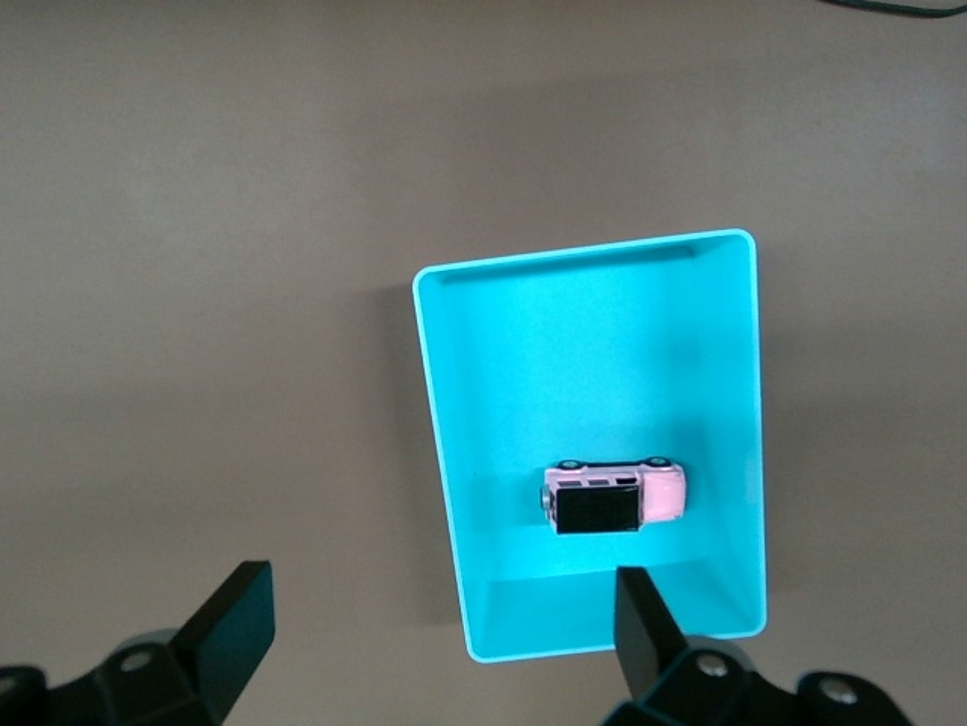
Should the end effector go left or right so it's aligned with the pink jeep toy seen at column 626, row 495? The pink jeep toy seen at column 626, row 495? right.
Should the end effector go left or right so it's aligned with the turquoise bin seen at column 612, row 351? The turquoise bin seen at column 612, row 351? right.
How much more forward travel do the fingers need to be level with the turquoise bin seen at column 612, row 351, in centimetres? 36.1 cm or so.
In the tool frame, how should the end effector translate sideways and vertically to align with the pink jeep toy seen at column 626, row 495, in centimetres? You'd move 12.8 cm right and 8.4 cm down.
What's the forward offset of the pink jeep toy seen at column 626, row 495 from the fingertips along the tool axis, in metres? 0.309 m more.
